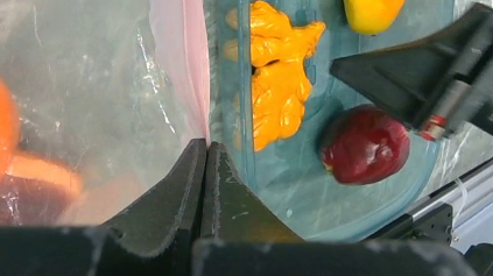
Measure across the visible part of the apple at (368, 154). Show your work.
Real span ≈ 7.4 cm
Edges: (346, 111), (381, 180)
Span in pixels = √((381 − 346)² + (180 − 111)²) = 77 px
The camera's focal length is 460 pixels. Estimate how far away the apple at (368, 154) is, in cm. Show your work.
Depth = focal length × real span / span in pixels = 460 × 7.4 / 77 = 44.2 cm
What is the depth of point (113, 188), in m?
0.35
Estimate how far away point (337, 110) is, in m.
0.48
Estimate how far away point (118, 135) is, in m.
0.35
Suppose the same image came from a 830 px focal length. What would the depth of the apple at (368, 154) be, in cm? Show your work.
Depth = focal length × real span / span in pixels = 830 × 7.4 / 77 = 79.8 cm
